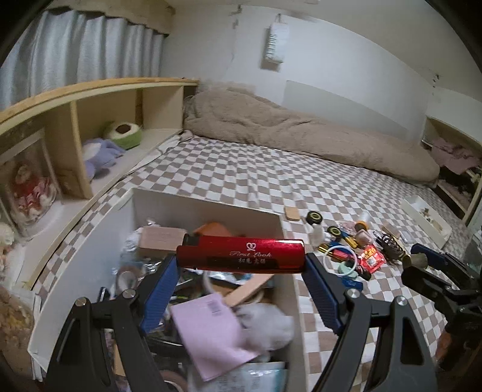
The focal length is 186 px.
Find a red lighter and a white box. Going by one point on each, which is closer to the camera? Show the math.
Red lighter: pixel (241, 255), depth ~ 10.8 cm
White box: pixel (208, 204), depth ~ 29.5 cm
Depths: 10.8 < 29.5
Closer to the camera: red lighter
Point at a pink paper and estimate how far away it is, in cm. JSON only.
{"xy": [211, 329], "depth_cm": 16.4}
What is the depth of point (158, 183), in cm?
50.5
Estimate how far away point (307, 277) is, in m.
0.102
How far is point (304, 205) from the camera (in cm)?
55.3
